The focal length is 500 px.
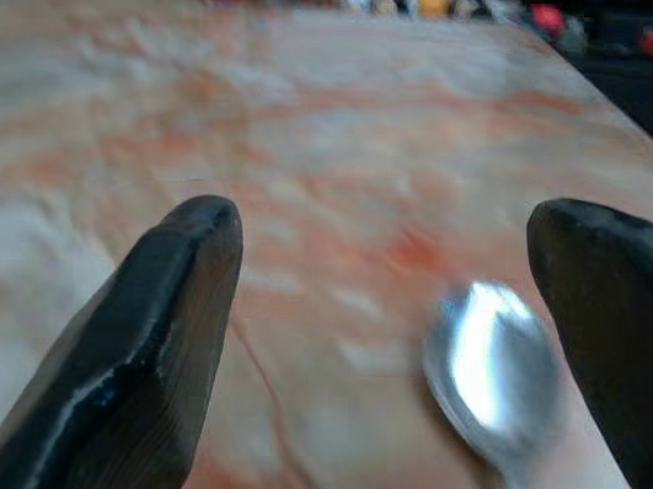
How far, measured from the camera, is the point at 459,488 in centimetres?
13.6

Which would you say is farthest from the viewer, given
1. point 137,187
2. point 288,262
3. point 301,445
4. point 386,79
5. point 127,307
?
point 386,79

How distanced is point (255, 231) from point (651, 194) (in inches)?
8.98

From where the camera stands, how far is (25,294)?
0.191 metres

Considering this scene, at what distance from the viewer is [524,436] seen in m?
0.139

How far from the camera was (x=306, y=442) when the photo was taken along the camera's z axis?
0.145 m

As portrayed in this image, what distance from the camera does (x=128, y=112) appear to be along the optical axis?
35.6 centimetres

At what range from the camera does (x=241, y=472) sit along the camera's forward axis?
0.448 feet

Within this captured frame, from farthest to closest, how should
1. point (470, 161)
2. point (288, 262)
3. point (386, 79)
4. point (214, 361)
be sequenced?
point (386, 79)
point (470, 161)
point (288, 262)
point (214, 361)

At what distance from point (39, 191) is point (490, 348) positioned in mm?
233

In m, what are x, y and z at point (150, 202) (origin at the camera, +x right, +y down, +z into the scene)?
(-0.090, -0.022, 0.252)

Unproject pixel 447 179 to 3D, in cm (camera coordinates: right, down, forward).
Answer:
(7.0, -3.7, 29.1)

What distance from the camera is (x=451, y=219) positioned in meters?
0.254

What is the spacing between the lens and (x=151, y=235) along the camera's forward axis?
0.250 ft

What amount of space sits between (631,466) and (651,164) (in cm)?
31.3

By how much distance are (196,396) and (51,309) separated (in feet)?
0.459

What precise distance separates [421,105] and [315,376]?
29.6cm

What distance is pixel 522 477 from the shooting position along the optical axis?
0.456 feet

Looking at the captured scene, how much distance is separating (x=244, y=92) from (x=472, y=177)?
0.681 ft

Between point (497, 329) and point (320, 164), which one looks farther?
point (320, 164)

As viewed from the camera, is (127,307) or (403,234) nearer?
(127,307)

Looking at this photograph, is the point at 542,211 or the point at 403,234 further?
the point at 403,234

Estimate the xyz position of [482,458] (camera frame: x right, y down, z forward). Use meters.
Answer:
(0.044, 0.061, 0.143)
